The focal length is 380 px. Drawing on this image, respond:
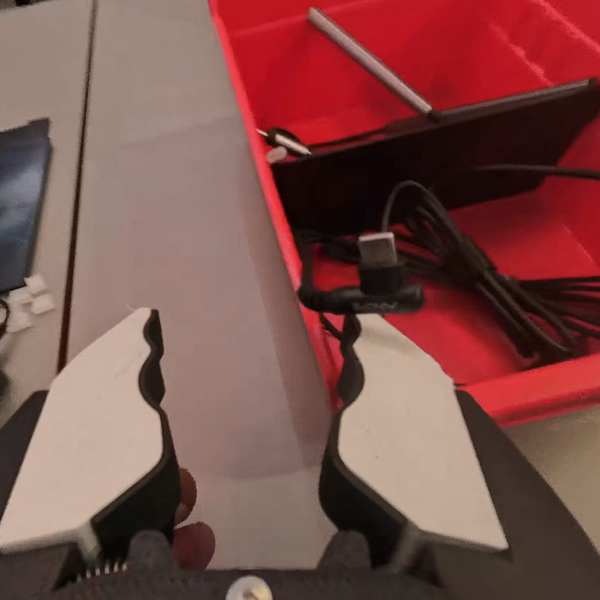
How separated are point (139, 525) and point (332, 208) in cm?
22.1

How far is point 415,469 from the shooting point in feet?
0.231

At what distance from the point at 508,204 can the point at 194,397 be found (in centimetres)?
25.7

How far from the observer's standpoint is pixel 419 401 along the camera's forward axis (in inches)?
3.43

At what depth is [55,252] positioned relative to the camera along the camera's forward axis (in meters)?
0.301

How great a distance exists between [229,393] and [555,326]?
183 millimetres

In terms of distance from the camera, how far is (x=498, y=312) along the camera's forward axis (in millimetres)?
234

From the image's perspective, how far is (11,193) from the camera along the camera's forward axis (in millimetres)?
335

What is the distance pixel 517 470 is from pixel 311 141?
1.026 ft

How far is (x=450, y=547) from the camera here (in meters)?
0.059

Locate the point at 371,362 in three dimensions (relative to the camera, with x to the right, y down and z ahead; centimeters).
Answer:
(1.8, 1.7, 9.9)

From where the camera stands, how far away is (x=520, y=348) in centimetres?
22.5

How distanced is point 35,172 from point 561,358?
440 mm

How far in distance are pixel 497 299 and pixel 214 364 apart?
0.556 ft

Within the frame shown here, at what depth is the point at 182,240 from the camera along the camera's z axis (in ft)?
0.956

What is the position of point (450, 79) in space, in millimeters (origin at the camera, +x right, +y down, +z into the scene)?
(122, -182, 361)

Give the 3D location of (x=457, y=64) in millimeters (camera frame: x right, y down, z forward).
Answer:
(124, -189, 354)

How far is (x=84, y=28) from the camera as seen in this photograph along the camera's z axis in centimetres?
48.3
